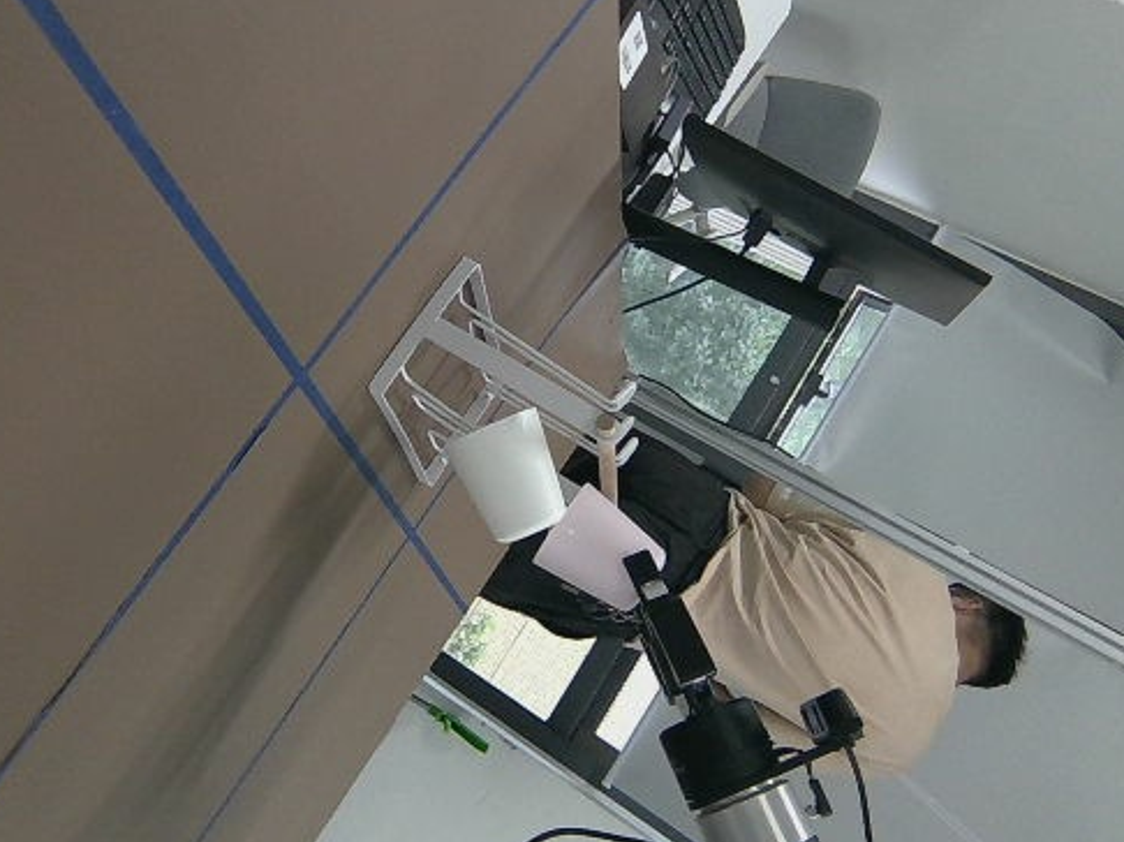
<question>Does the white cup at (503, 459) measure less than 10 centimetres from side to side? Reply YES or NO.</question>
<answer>YES</answer>
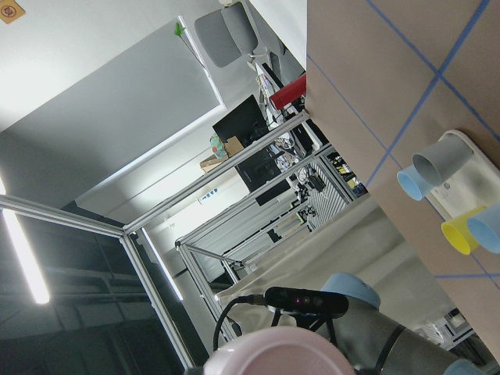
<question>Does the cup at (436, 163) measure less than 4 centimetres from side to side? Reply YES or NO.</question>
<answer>NO</answer>
